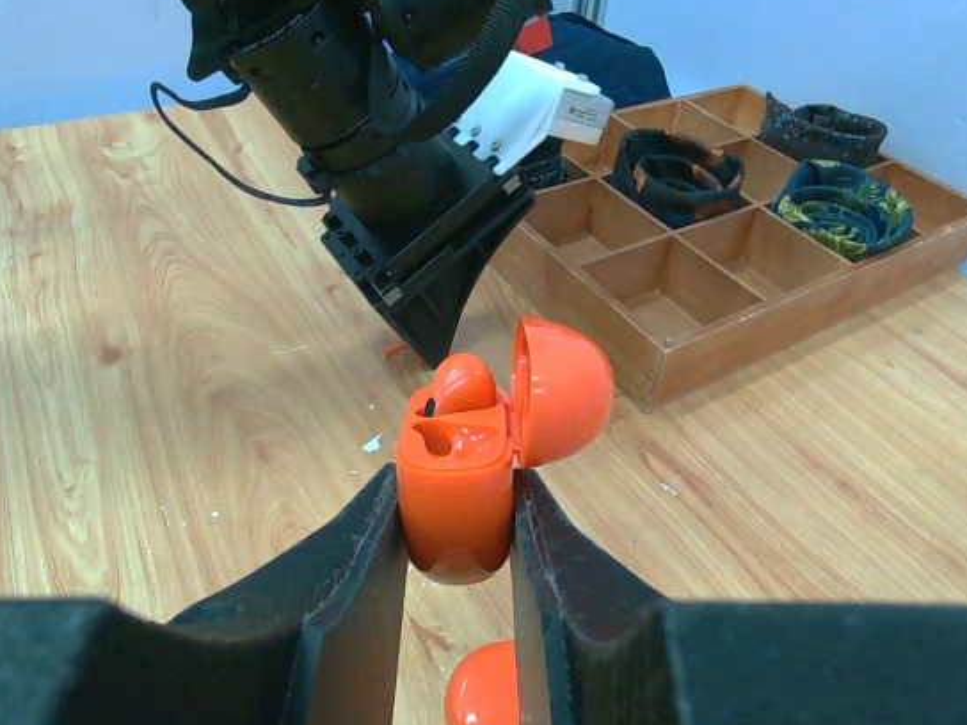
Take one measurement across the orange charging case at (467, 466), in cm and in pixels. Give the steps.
Real span ≈ 4.7 cm
Edge pixels: (407, 547), (569, 329)
Span in pixels = √((569 − 407)² + (547 − 329)²) = 272 px
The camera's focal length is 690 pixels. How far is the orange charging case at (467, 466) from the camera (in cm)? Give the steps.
Distance from the camera = focal length × real span / span in pixels = 690 × 4.7 / 272 = 11.9 cm
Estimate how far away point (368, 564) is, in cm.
9.5
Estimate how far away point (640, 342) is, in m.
0.386
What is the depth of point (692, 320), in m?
0.468
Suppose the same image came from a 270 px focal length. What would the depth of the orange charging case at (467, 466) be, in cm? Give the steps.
Distance from the camera = focal length × real span / span in pixels = 270 × 4.7 / 272 = 4.7 cm
